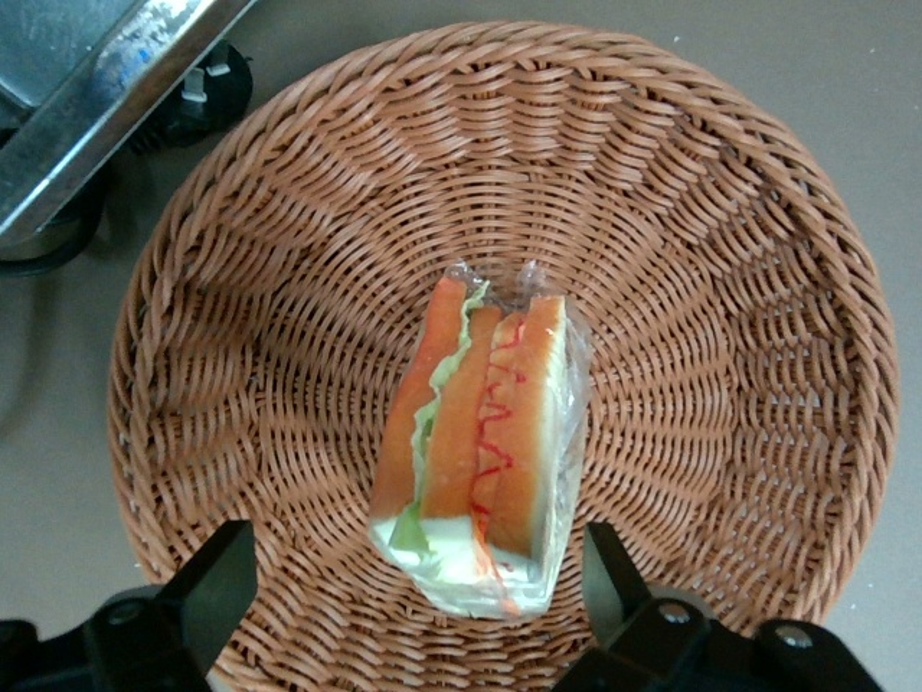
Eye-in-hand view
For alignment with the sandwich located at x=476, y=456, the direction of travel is right.
